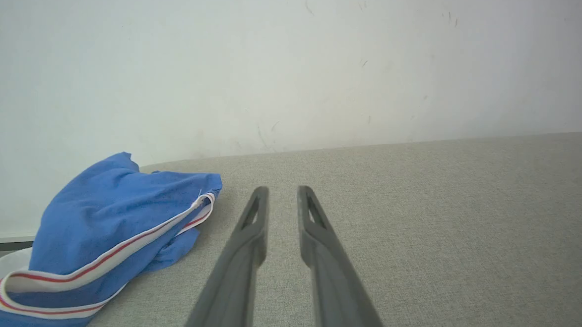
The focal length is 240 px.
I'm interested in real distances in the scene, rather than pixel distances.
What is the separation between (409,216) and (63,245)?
358mm

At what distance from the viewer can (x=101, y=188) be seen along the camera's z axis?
0.293 meters

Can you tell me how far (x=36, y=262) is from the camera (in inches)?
8.08

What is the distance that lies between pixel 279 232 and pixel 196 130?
15.67 inches

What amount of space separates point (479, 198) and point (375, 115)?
32.1 centimetres

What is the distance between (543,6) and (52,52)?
99.5 centimetres

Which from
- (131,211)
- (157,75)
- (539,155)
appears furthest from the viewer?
(157,75)

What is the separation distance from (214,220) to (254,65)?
338mm

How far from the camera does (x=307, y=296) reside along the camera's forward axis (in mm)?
223

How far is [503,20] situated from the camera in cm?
47.6

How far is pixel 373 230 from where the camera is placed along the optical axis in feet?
0.909

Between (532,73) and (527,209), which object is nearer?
(527,209)

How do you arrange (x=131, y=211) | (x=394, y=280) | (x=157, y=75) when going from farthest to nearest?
1. (x=157, y=75)
2. (x=131, y=211)
3. (x=394, y=280)

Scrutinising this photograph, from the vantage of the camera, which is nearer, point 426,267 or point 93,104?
point 426,267

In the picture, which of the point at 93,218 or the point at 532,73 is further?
the point at 532,73

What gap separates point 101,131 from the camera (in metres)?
0.568

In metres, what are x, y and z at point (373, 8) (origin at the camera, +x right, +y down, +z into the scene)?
(0.157, -0.296, 0.457)

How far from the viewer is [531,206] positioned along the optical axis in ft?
0.962

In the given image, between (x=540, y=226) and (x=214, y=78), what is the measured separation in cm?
56.8

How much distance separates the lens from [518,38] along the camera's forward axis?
497mm

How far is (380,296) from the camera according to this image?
218mm

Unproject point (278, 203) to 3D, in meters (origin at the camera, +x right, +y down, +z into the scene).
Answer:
(-0.017, 0.054, 0.327)

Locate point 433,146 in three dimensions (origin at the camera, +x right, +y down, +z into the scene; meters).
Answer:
(0.258, -0.030, 0.444)
